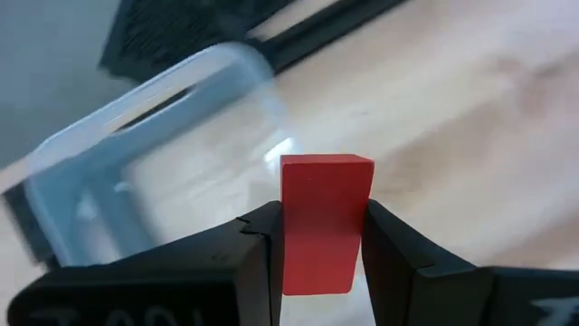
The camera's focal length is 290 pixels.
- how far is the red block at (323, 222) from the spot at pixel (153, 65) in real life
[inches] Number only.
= 8.3
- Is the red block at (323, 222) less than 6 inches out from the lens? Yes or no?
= Yes
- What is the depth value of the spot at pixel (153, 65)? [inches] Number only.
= 9.3
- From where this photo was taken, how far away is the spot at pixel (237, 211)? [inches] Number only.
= 9.1
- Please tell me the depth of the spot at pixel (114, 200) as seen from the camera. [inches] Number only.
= 8.7
